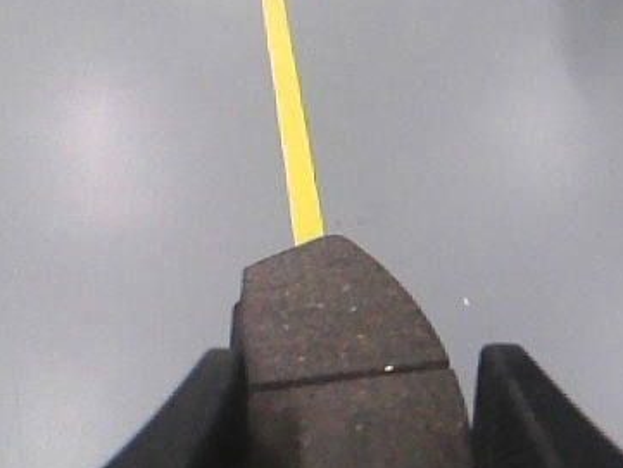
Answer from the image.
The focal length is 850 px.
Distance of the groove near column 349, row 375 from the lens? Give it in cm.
I'd say 13.8 centimeters.
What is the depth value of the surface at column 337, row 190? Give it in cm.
It's roughly 162.8 centimeters from the lens.
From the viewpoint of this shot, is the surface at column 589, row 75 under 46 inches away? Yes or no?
no
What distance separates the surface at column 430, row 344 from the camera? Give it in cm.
14.1 centimeters.
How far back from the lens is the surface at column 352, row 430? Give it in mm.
Close to 130 millimeters.
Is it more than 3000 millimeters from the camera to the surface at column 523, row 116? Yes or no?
no
